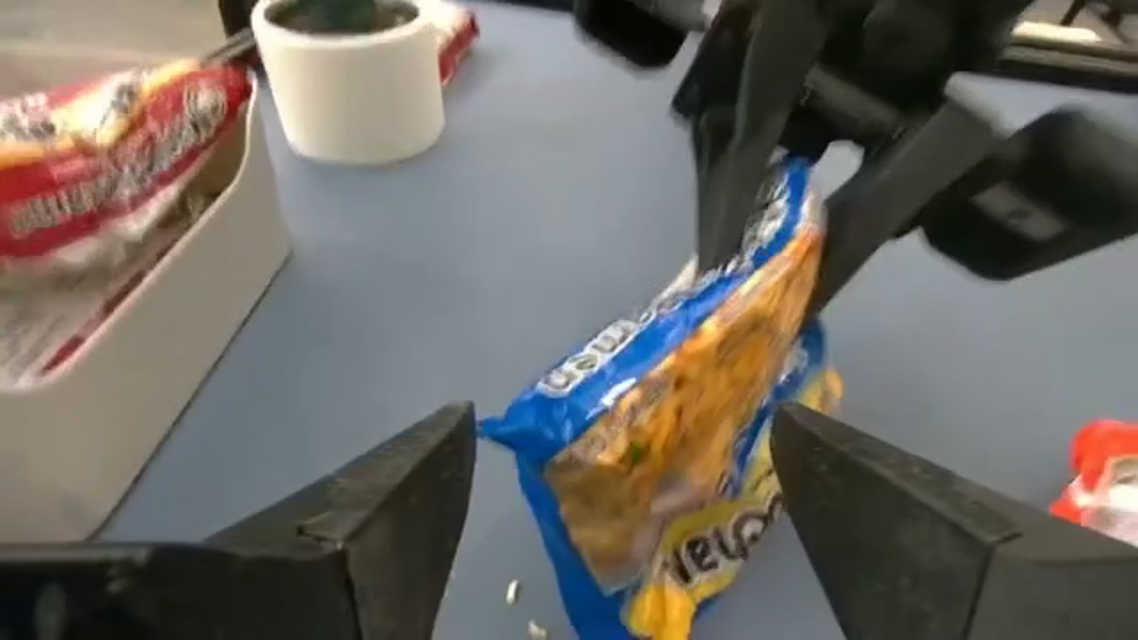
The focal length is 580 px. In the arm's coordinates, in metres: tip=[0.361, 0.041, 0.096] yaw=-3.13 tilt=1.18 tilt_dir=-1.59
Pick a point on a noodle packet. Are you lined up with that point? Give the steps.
Noodle packet: pixel (633, 434)
Where the gripper would land if lowered vertically: (616, 478)
Offset right in the image ≈ 0.003 m
Offset up in the image ≈ 0.007 m
Image right, in the arm's axes = (cos(yaw), sin(yaw)) = (cos(-3.13), sin(-3.13)) = (-1.000, -0.012)
Image up, in the arm's axes = (-sin(yaw), cos(yaw)) = (0.012, -1.000)
Move = offset right * image right + offset up * image up = 0.003 * (-1.000, -0.012) + 0.007 * (0.012, -1.000) = (-0.003, -0.007) m
New position = tip + move = (0.361, 0.041) + (-0.003, -0.007) = (0.358, 0.034) m
Length of the move = sqrt((-0.003)^2 + (-0.007)^2) = 0.008 m
Lined up (within 0.02 m)? 0.008 < 0.02, so yes
